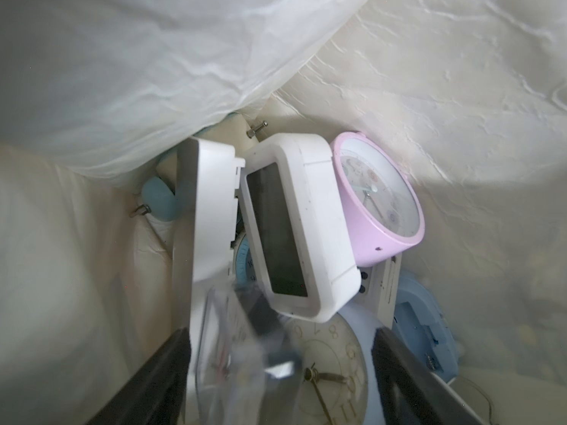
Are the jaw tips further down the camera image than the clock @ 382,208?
Yes.
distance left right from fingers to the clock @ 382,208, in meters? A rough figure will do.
It's 0.06 meters to the right.
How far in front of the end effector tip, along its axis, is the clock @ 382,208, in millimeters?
Estimated 83 millimeters.
